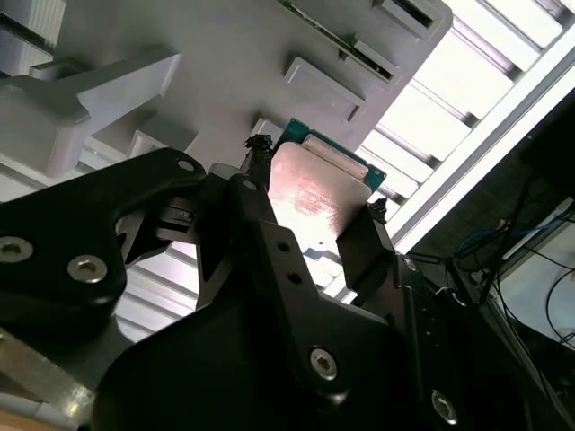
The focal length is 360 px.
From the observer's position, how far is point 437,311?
0.097 meters

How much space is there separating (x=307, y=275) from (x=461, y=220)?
134.4 cm

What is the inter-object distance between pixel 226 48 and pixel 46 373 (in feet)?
0.744

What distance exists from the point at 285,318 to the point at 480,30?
0.250 metres

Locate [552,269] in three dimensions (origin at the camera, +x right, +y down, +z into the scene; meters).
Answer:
(0.902, 0.190, 1.194)

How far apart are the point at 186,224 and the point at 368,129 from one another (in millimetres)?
188

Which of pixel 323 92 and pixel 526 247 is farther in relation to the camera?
pixel 526 247

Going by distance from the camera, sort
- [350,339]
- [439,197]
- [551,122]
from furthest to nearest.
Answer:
[551,122] → [439,197] → [350,339]

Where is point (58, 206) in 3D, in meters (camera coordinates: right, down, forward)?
(-0.047, -0.002, 0.073)

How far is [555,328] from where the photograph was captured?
1.350 meters

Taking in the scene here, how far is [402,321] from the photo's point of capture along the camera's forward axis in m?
0.088

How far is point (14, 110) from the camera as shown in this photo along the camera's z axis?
0.123m

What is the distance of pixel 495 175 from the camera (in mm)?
1175

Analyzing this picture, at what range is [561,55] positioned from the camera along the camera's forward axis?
0.237 metres

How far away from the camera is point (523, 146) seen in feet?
3.673

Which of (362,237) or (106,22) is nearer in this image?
(362,237)

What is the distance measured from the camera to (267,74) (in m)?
0.245
